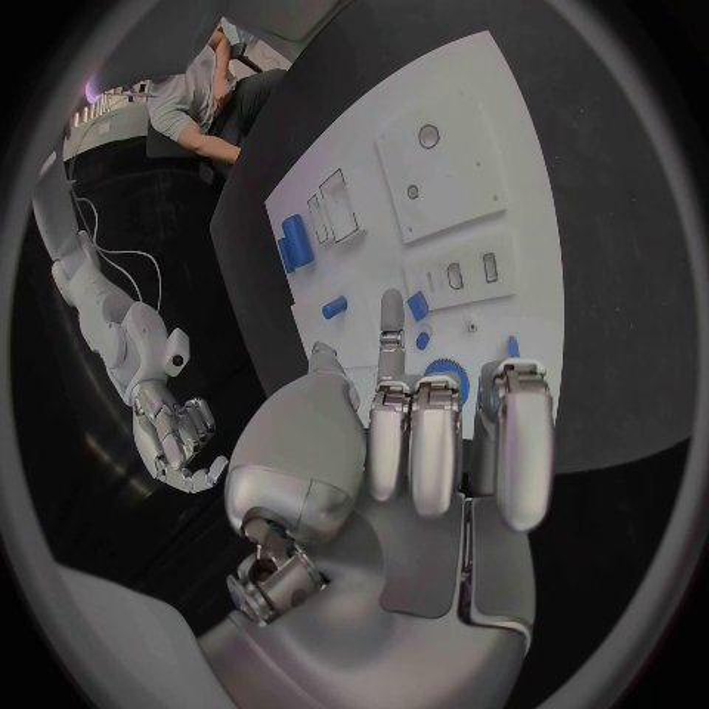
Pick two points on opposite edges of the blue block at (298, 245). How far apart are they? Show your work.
Actual size ~ 5.7 cm
Edges: (289, 218), (304, 264)
Size in the image = sqrt((304 - 289)**2 + (264 - 218)**2) = 48 px
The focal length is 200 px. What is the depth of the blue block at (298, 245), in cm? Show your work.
Distance from the camera = focal length * actual size / size in the image = 200 * 5.7 / 48 = 23.8 cm
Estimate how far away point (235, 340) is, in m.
0.62
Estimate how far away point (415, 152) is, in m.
0.16
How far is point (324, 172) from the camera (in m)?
0.22
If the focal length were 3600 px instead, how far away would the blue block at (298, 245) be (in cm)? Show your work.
Distance from the camera = focal length * actual size / size in the image = 3600 * 5.7 / 48 = 427.5 cm
